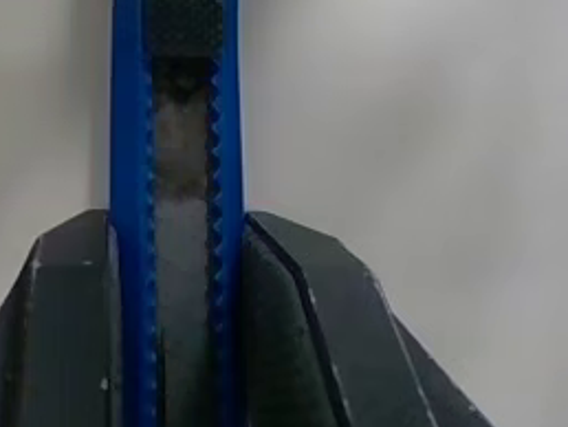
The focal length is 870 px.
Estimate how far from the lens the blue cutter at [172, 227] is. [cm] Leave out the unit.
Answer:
9.6
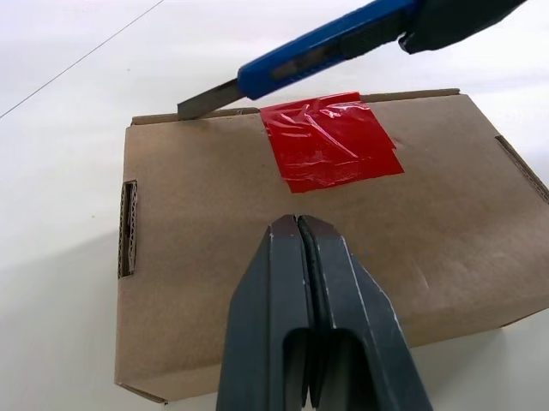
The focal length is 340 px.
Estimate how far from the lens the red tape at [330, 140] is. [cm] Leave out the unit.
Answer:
13.6
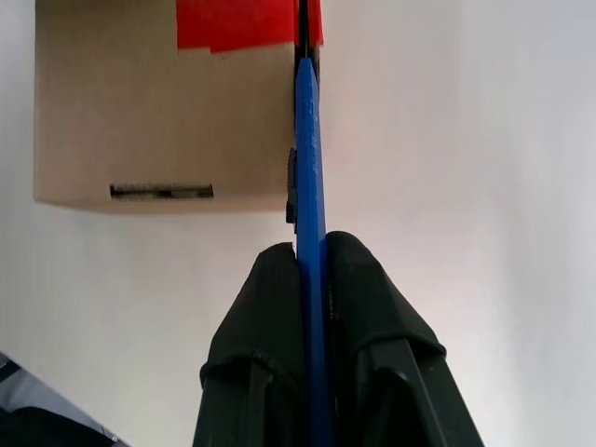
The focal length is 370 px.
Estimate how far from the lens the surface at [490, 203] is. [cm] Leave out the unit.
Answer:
17.8
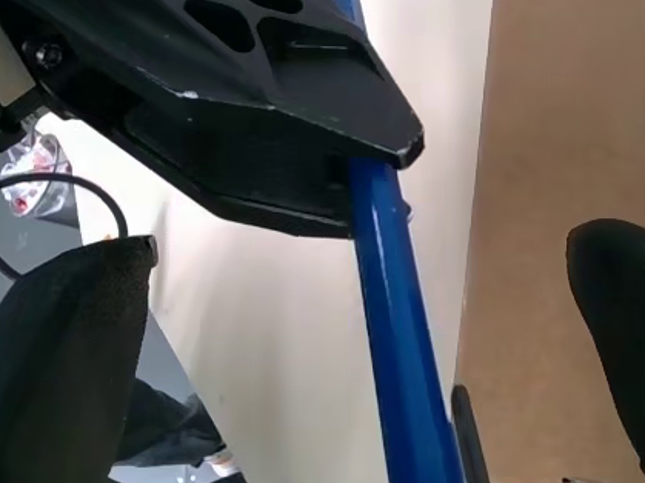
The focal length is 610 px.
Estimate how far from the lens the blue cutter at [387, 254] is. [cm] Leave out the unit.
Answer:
8.3
